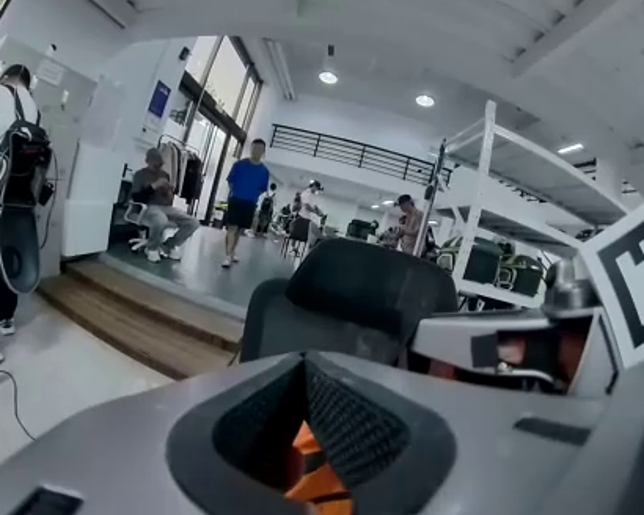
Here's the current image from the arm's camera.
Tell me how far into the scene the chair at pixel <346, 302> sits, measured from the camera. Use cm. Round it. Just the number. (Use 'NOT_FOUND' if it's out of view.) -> 49
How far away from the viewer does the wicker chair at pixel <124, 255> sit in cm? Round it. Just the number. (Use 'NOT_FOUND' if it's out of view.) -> NOT_FOUND
